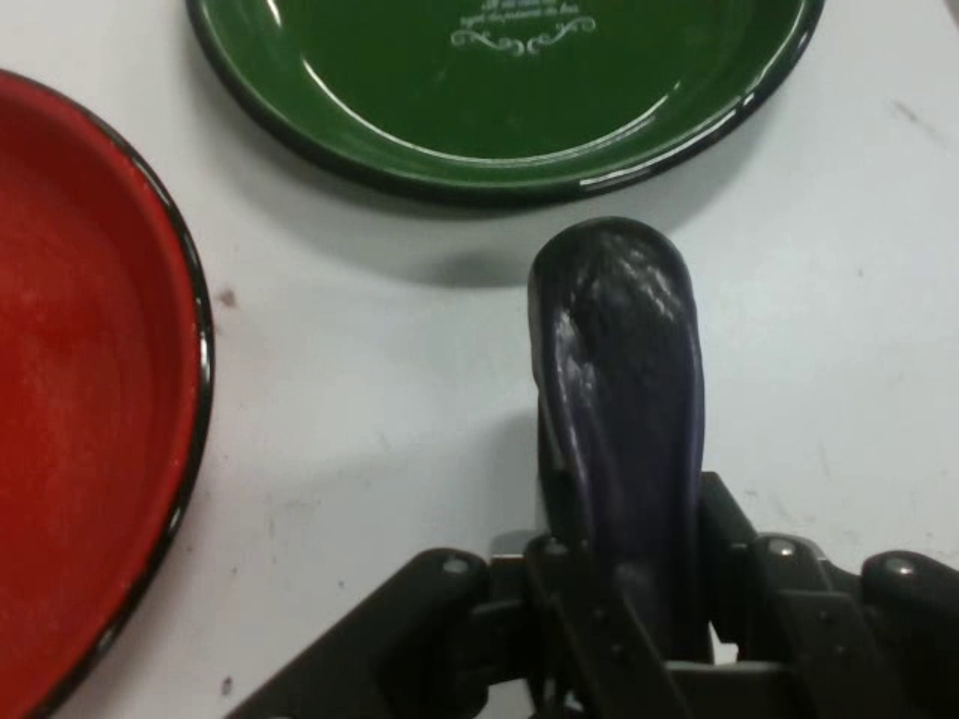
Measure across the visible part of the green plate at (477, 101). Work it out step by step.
Actual span ≈ 17.2 cm
Opposite edges: (240, 101), (761, 101)
Span in the image = 761 - 240 = 521 px
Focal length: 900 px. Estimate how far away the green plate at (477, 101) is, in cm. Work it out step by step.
Distance from the camera = focal length · actual span / span in the image = 900 · 17.2 / 521 = 29.7 cm
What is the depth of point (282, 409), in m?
0.29
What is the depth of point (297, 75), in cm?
32.6
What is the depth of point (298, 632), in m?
0.26
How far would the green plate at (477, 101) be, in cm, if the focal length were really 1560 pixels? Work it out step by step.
Distance from the camera = focal length · actual span / span in the image = 1560 · 17.2 / 521 = 51.5 cm
